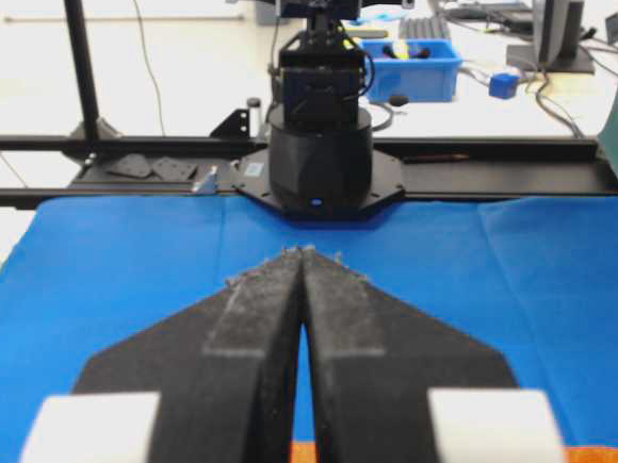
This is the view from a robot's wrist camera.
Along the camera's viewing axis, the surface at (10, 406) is 531 millimeters out.
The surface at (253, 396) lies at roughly 84 millimeters from the camera.
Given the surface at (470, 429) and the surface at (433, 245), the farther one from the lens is the surface at (433, 245).
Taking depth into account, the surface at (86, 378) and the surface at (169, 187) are 801 millimeters apart.
